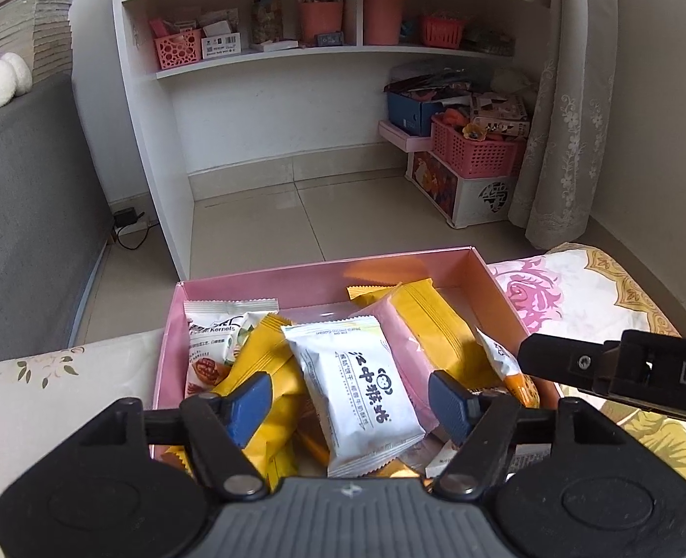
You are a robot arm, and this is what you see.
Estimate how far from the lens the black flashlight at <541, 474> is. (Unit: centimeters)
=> No black flashlight in view
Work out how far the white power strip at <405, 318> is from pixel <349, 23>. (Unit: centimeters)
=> Not found
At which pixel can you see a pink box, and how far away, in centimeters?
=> <274, 281>, 28.4 cm
